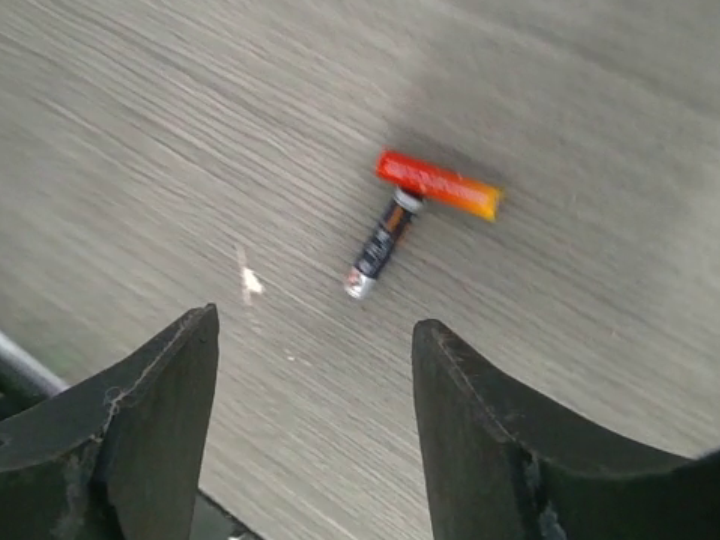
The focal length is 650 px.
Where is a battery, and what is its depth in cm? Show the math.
Pixel: (394, 224)
Edge pixels: (352, 297), (411, 193)
Span in the image = sqrt((411 - 352)^2 + (297 - 193)^2) = 120 px
Physical span: about 4.2 cm
Distance from the camera = focal length * physical span / span in the image = 650 * 4.2 / 120 = 22.8 cm
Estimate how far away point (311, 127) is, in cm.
23.9
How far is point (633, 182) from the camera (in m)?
0.20
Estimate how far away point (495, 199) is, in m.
0.21
